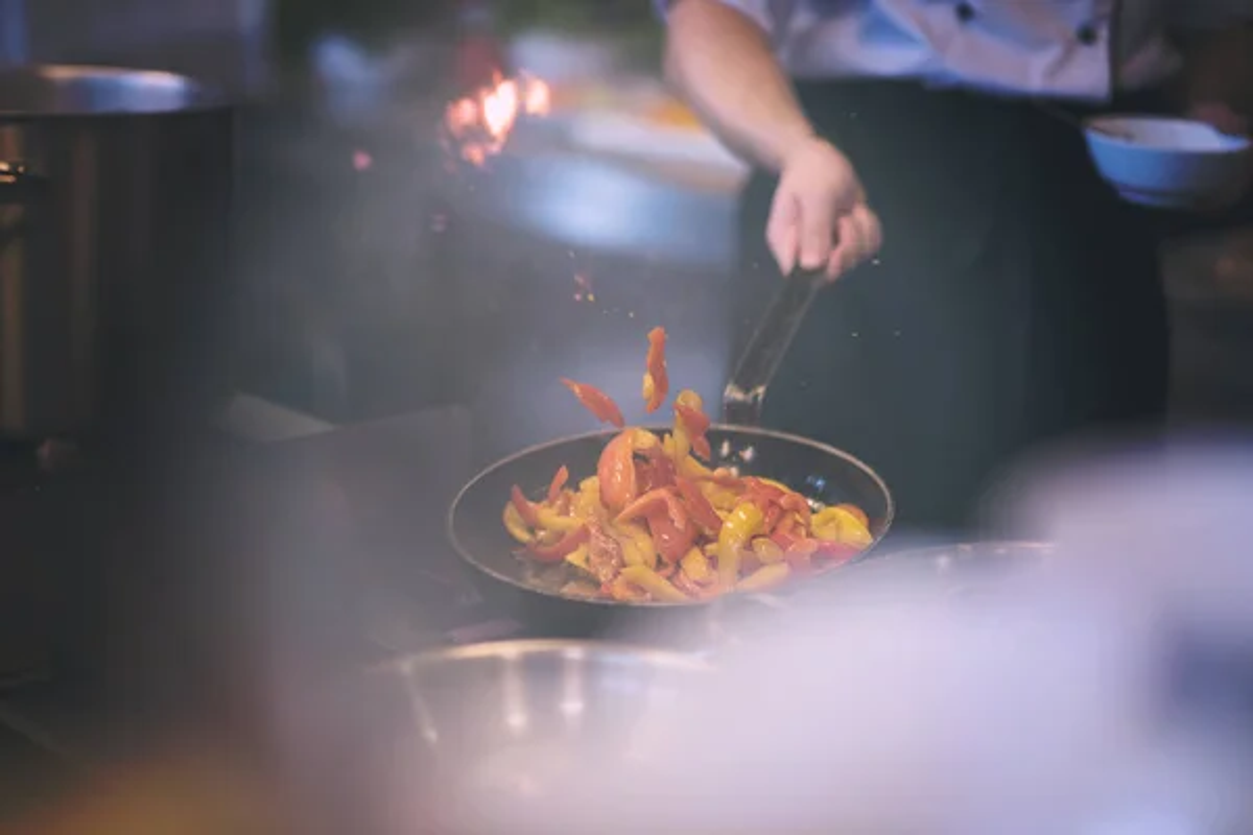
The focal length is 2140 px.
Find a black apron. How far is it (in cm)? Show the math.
Pixel: (965, 295)
Opposite edges: (949, 90), (970, 520)
Apparent size = sqrt((970 - 949)**2 + (520 - 90)**2) = 431 px
Actual size ~ 42.2 cm
Depth = focal length * actual size / apparent size = 2140 * 42.2 / 431 = 209.5 cm
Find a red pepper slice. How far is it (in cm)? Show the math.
Pixel: (656, 370)
Opposite edges: (650, 414), (658, 328)
Apparent size = sqrt((658 - 650)**2 + (414 - 328)**2) = 86 px
Actual size ~ 5.6 cm
Depth = focal length * actual size / apparent size = 2140 * 5.6 / 86 = 139.3 cm
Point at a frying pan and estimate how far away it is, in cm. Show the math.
Pixel: (729, 454)
Opposite edges: (475, 575), (838, 449)
Apparent size = sqrt((838 - 475)**2 + (575 - 449)**2) = 384 px
Actual size ~ 24.3 cm
Depth = focal length * actual size / apparent size = 2140 * 24.3 / 384 = 135.4 cm
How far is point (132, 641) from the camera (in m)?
1.196
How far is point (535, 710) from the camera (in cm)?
106.2
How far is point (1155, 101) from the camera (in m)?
2.188
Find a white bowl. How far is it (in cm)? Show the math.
Pixel: (1170, 161)
Opposite edges: (1089, 145), (1249, 176)
Apparent size = sqrt((1249 - 1089)**2 + (176 - 145)**2) = 163 px
Actual size ~ 14.4 cm
Depth = focal length * actual size / apparent size = 2140 * 14.4 / 163 = 189.1 cm
